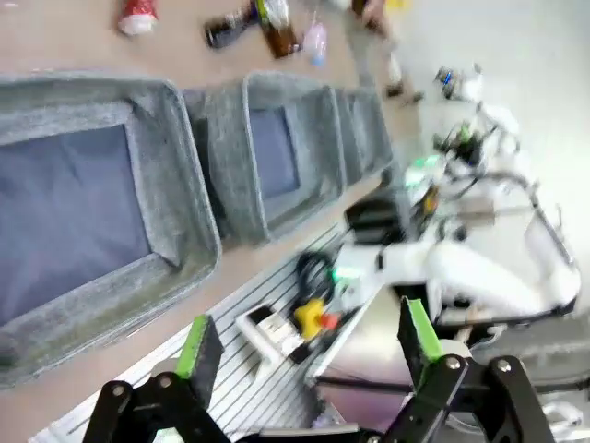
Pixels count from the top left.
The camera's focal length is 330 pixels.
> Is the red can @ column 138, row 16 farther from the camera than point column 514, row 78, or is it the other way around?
Point column 514, row 78 lies farther out.
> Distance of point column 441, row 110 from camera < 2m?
No
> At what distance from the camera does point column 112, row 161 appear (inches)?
It's 12.8in away.
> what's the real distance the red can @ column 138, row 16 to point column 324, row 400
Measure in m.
Somewhere around 0.853m.
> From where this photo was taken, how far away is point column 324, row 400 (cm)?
About 75.8cm from the camera.
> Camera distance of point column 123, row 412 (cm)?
The depth is 7.9cm.
